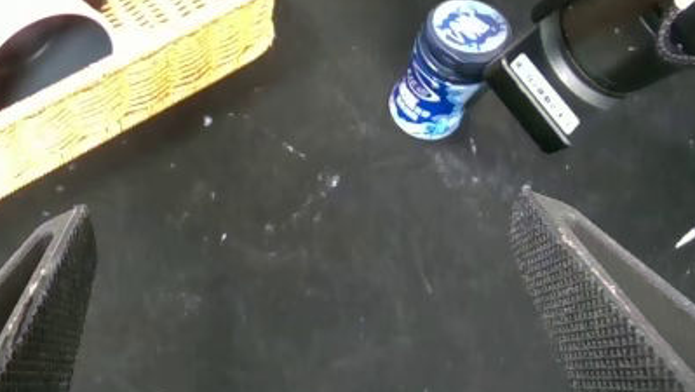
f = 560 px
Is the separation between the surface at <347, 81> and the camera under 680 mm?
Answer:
yes
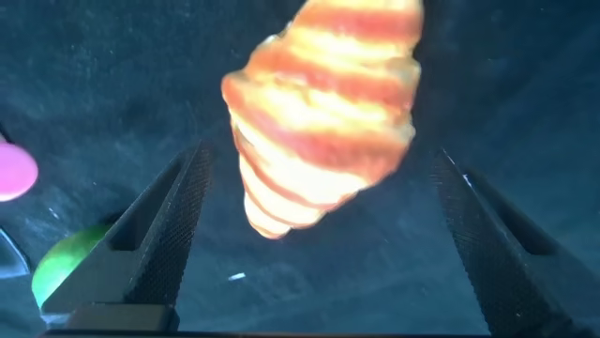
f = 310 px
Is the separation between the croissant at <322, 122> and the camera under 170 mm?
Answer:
yes
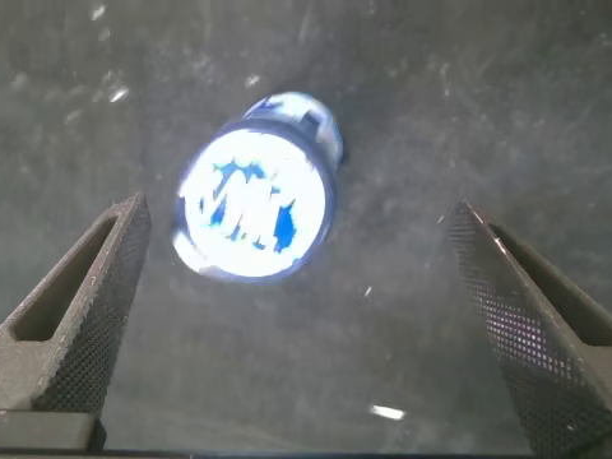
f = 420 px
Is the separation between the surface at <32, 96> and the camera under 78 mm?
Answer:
no
